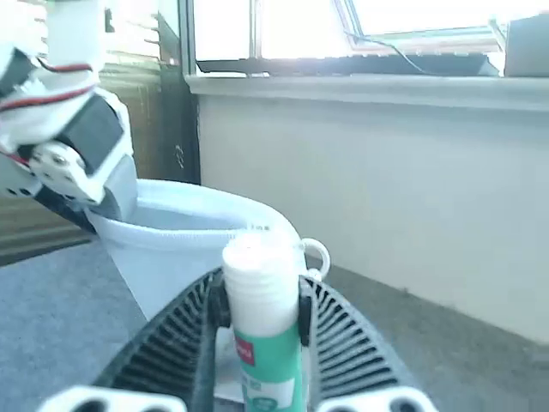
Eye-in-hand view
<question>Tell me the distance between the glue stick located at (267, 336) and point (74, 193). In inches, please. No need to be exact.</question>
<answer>approx 6 in</answer>
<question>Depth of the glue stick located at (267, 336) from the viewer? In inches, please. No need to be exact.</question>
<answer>About 5 in.</answer>
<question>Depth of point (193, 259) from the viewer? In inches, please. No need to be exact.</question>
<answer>9 in or so.</answer>
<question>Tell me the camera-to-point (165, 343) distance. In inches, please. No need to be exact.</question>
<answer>About 4 in from the camera.</answer>
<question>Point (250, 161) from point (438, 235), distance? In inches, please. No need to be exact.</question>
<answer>They're about 14 in apart.</answer>
